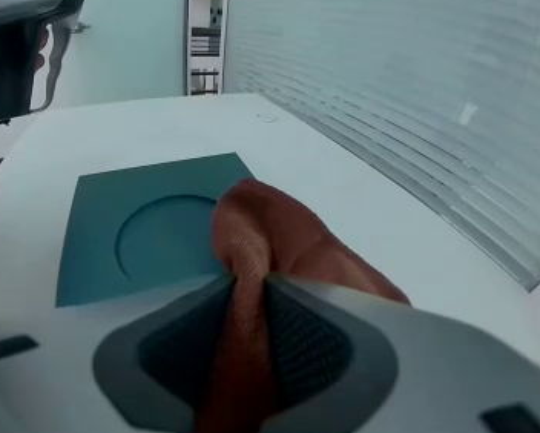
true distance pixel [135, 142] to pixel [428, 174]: 482 mm.
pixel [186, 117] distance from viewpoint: 443 mm.
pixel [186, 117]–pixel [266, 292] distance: 447 mm.
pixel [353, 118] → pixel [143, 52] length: 1644 mm.
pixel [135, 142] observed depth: 342 mm.
